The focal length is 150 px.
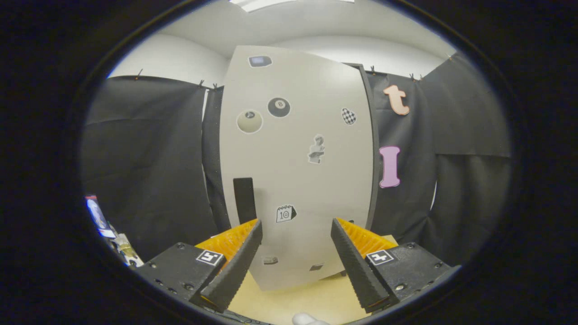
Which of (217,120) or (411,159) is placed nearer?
(411,159)

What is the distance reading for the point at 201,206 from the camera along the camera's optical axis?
96.6cm

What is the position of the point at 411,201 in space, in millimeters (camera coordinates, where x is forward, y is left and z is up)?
(805, -859, -283)

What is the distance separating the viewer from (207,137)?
1018mm

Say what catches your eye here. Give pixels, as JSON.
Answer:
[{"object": "white ceiling", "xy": [289, 22]}, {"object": "bright light panel", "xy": [261, 3]}, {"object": "light worktop", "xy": [289, 300]}, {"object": "dark vertical handle", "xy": [244, 200]}]

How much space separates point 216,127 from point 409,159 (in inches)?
57.01

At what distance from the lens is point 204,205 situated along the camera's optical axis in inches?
39.09

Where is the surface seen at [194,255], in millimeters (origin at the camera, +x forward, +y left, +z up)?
(64, 66, -66)

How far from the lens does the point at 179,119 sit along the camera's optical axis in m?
0.822

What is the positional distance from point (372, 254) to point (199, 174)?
1205 millimetres

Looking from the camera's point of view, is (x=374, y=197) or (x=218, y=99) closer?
(x=374, y=197)

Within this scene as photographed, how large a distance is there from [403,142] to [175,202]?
1.670 m

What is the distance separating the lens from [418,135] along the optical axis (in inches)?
29.27

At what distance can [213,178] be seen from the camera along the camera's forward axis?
3.353 ft

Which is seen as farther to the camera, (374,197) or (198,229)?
(198,229)

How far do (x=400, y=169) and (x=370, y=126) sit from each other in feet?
2.331

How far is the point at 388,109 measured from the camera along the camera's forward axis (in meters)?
0.784

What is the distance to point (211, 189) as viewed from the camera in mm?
1034
